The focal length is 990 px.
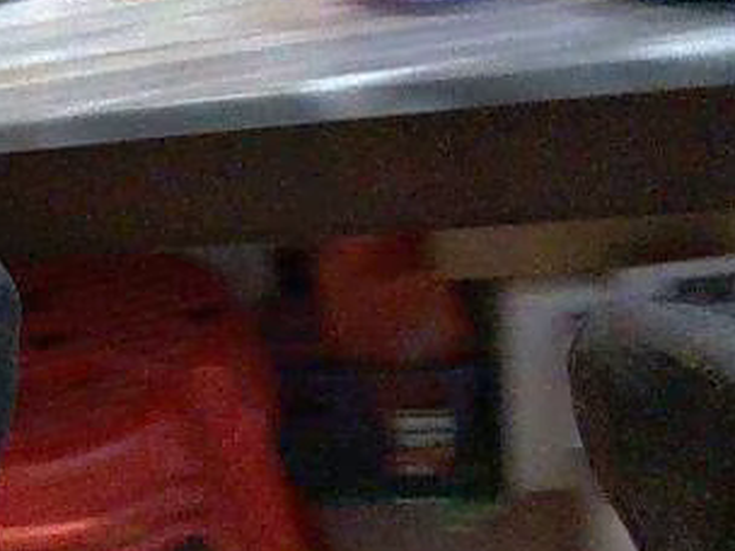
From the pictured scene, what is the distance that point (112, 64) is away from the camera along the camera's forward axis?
486 millimetres

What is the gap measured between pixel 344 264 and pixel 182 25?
1.859 feet

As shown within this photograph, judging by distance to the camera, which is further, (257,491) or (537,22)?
(257,491)

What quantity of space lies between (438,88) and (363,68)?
0.123 feet

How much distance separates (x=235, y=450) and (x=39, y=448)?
0.141m

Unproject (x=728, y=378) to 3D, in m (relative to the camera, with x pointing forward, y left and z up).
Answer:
(0.083, -0.029, -0.008)

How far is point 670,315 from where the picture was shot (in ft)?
0.322

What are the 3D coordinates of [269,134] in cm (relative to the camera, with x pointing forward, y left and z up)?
(43.7, 4.4, 6.4)

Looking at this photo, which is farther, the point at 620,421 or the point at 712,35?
the point at 712,35

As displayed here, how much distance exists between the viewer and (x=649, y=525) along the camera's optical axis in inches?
3.73

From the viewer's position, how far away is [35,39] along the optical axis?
54.4cm

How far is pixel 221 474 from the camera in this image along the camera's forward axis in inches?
28.09

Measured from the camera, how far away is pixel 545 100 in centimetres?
42.1

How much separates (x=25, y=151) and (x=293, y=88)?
13.2cm

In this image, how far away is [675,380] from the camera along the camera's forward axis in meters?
0.091

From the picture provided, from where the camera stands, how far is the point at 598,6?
0.467 metres

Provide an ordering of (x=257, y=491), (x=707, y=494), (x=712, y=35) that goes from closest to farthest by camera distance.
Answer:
(x=707, y=494) < (x=712, y=35) < (x=257, y=491)

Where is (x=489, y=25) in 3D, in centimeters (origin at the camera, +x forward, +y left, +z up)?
(46.4, -5.7, 11.8)

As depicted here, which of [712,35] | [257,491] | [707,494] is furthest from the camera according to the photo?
[257,491]

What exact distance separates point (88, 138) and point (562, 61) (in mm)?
211

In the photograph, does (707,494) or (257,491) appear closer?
(707,494)

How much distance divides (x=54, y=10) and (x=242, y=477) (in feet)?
1.177

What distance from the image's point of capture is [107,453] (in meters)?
0.661
